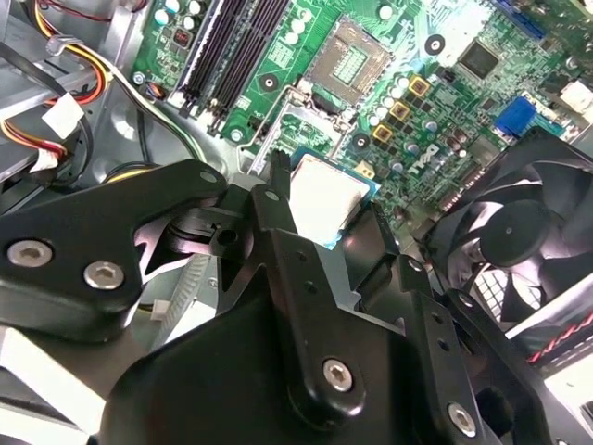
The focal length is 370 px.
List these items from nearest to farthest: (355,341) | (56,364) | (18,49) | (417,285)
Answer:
(56,364)
(355,341)
(417,285)
(18,49)

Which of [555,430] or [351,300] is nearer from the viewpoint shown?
[555,430]

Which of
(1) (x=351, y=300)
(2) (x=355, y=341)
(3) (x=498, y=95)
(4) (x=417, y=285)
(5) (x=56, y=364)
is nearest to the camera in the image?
(5) (x=56, y=364)

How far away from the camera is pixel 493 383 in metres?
0.10

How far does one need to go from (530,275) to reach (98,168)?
0.985ft

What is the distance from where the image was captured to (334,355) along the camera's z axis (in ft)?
0.22

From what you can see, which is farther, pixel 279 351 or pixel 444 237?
pixel 444 237

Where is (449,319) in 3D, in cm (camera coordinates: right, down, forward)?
(4.0, 2.6, 9.5)

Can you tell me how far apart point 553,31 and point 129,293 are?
9.46 inches

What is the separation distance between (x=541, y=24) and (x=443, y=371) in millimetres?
210

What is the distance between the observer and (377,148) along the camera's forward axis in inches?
10.35

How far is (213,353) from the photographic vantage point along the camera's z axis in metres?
0.06

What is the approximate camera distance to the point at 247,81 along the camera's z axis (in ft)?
0.78

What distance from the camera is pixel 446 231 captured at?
0.23m

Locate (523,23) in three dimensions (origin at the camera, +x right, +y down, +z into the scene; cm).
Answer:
(13.1, -11.3, 20.9)

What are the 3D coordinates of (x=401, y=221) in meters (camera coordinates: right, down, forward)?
(0.085, 0.001, 0.294)

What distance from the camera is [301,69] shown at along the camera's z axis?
0.23 m

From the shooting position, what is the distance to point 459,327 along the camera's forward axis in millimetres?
110

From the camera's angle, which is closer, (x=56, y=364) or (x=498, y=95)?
(x=56, y=364)

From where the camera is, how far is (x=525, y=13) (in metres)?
0.20

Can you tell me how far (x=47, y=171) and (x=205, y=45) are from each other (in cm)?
12.2

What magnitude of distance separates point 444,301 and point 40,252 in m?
0.11

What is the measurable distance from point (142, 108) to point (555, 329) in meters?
0.26
